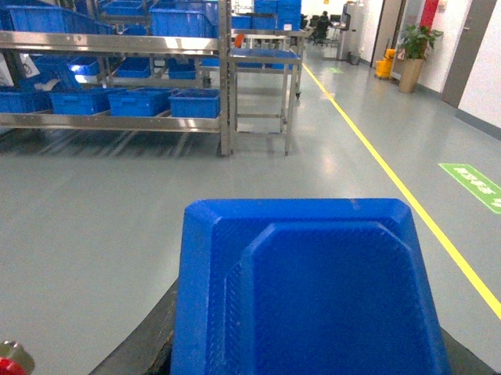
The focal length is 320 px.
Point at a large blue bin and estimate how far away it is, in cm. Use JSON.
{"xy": [311, 287], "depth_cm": 6.1}
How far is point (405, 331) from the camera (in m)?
0.06
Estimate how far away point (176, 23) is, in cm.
203.4
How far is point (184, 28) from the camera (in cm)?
204.5
